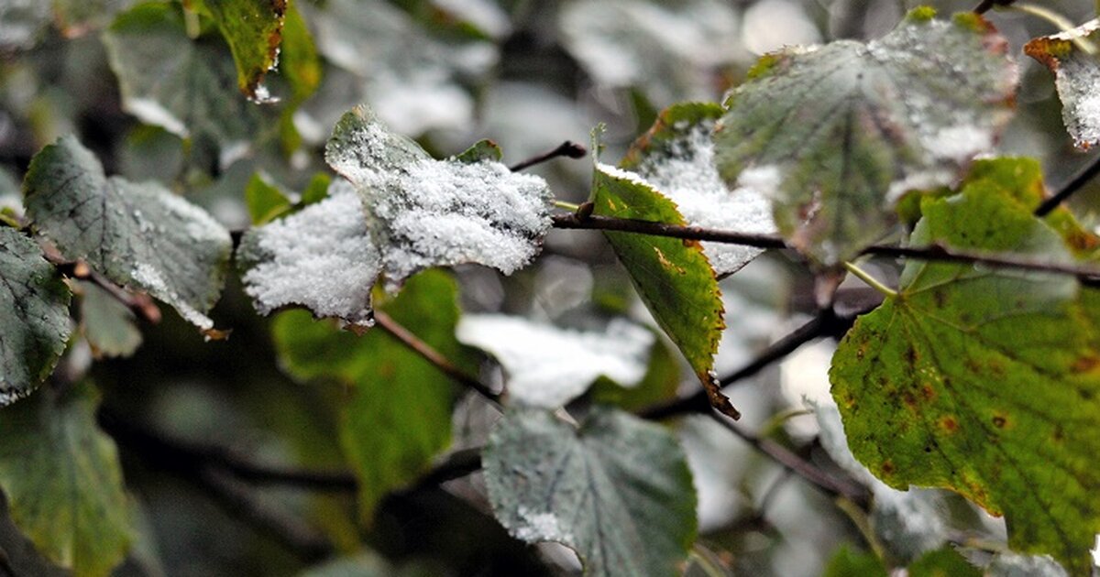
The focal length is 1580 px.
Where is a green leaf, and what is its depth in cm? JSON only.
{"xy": [864, 126], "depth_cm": 24.4}
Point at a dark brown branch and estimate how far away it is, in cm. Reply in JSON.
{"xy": [797, 463], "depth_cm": 36.4}
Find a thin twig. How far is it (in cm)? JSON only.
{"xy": [758, 364], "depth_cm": 32.5}
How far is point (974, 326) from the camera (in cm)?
26.2
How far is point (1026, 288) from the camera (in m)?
0.254
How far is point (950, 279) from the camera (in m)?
0.265
